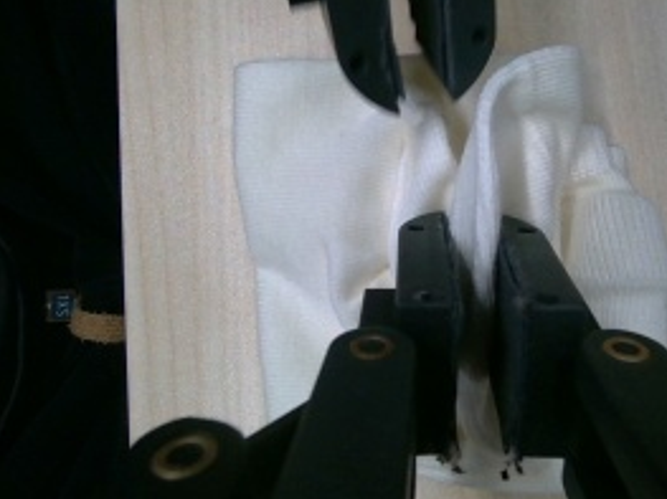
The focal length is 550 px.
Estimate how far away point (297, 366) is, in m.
0.11
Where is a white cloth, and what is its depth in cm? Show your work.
Position in the image: (346, 170)
Edges: (250, 241), (633, 192)
Size in the image = sqrt((633 - 250)^2 + (241 - 192)^2) = 386 px
True size: about 7.4 cm
Distance = focal length * true size / size in the image = 550 * 7.4 / 386 = 10.5 cm
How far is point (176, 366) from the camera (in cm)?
13.4
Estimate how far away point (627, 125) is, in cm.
12.8
